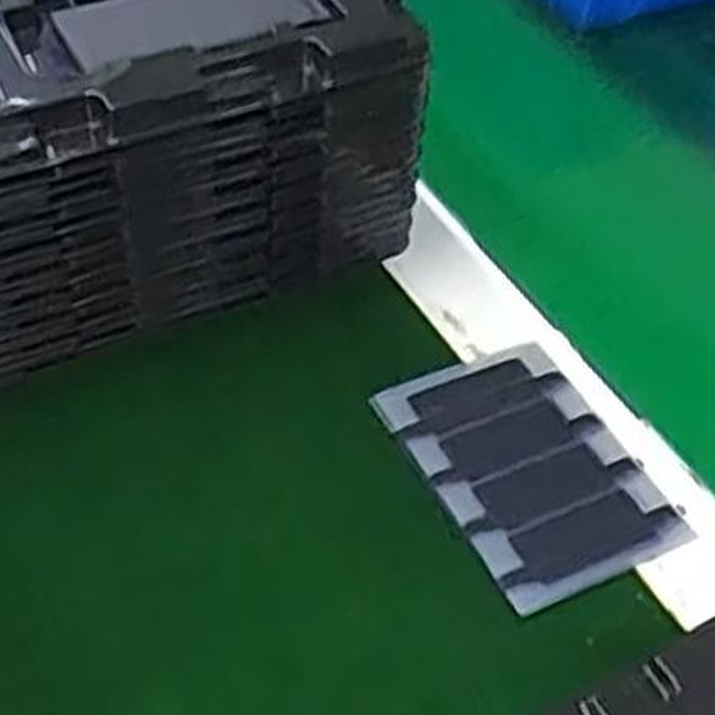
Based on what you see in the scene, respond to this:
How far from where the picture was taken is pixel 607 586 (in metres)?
0.354

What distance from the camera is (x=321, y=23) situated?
38.5 cm

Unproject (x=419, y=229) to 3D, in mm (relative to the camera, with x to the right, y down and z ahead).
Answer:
(24, -51, 448)

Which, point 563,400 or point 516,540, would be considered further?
point 563,400

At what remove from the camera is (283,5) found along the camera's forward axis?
15.49 inches

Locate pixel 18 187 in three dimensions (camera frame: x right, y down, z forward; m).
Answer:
(-0.104, -0.052, 0.338)

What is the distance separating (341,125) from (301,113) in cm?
1.7

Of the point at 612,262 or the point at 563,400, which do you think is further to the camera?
the point at 612,262

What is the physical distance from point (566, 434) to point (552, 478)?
20mm

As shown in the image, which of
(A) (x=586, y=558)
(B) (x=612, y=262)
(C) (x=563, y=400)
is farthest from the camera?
(B) (x=612, y=262)

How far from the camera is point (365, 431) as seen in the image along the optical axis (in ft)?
1.264

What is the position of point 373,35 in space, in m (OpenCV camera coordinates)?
(0.005, -0.109, 0.379)

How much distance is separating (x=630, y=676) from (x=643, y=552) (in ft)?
0.161

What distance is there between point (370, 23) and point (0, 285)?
15.2cm

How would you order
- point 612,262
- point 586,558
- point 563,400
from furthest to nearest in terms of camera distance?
1. point 612,262
2. point 563,400
3. point 586,558

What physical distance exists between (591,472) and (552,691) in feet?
0.275

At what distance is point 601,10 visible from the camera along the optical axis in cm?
59.3

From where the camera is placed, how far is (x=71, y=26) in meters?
0.388

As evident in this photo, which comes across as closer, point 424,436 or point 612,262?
point 424,436

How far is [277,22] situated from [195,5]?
3.7 cm

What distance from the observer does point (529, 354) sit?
418 mm

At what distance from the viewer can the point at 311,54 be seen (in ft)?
1.227

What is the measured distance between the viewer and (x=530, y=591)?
1.151ft
